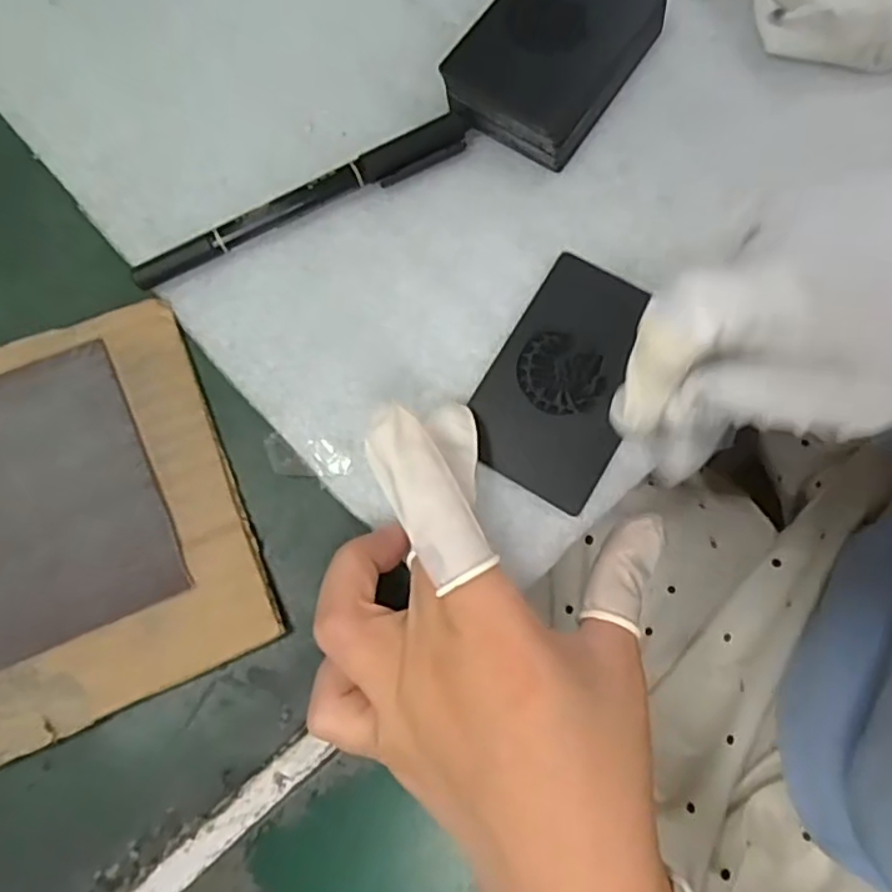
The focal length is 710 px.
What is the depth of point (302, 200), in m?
0.267
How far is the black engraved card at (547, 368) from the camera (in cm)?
25.6
